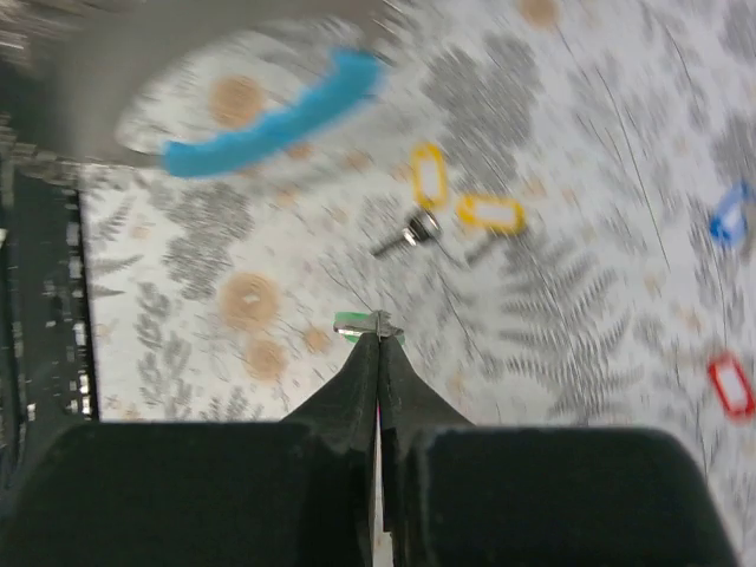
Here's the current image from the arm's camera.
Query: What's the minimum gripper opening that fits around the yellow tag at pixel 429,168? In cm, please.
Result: 2.5 cm, roughly.
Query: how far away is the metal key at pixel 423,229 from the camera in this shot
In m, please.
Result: It's roughly 0.332 m from the lens.
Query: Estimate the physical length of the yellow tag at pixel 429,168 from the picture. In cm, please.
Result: Around 4.7 cm, longest side.
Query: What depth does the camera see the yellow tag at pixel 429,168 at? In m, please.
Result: Looks like 0.335 m.
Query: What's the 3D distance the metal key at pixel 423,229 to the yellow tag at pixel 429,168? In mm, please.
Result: My estimate is 45 mm.
